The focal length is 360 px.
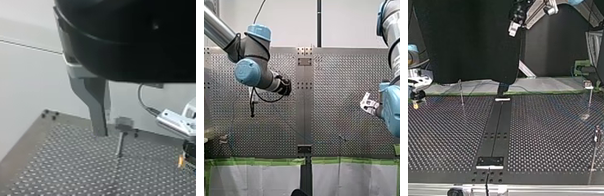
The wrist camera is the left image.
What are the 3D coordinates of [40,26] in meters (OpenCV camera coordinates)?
(-0.241, -0.304, 1.590)

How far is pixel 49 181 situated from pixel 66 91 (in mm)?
813

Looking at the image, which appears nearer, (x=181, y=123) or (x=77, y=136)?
(x=181, y=123)

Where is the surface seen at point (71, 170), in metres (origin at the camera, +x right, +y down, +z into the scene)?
(-0.061, 0.168, 0.841)

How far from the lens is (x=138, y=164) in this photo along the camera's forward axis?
892mm

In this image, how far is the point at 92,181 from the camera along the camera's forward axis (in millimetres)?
813

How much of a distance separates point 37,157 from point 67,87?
725 millimetres

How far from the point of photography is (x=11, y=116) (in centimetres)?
171.0

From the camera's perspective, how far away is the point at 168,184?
832mm

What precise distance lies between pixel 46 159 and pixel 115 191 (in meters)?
0.187

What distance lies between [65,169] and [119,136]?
0.544 feet

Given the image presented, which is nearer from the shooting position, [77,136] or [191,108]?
[191,108]

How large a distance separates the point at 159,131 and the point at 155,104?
13.3 centimetres

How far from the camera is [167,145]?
0.993 metres

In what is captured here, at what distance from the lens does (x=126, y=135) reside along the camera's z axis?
1020 millimetres

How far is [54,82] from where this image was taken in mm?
1572

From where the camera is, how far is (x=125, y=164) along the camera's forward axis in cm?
88.6

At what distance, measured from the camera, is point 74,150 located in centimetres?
91.8

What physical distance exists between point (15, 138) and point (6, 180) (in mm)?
998

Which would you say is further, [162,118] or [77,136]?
[77,136]

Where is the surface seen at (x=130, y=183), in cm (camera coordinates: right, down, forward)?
(7.4, 19.8, 81.9)
